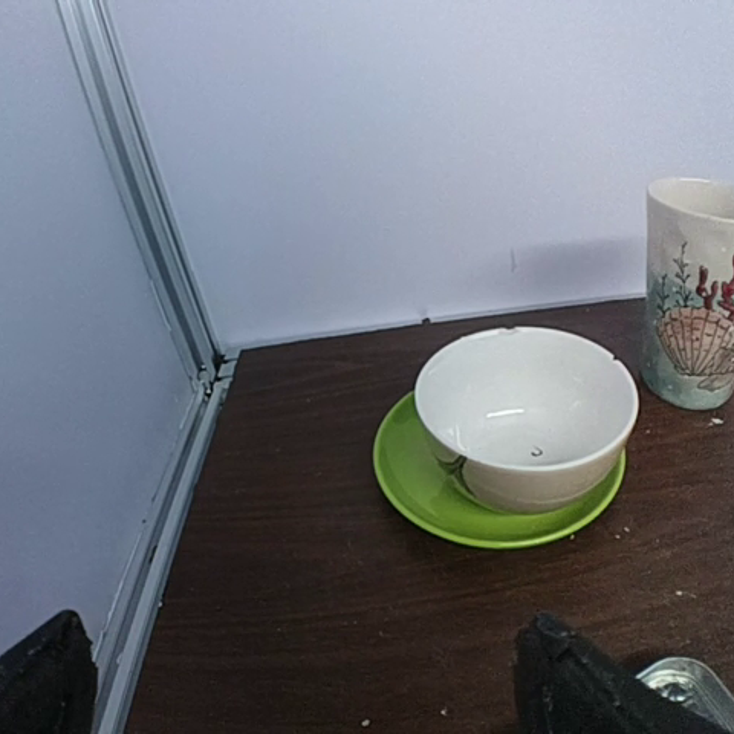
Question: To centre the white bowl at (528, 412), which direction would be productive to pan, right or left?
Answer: right

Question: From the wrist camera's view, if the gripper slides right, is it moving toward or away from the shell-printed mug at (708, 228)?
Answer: toward

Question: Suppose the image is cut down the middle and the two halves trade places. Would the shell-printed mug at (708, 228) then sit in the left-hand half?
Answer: yes

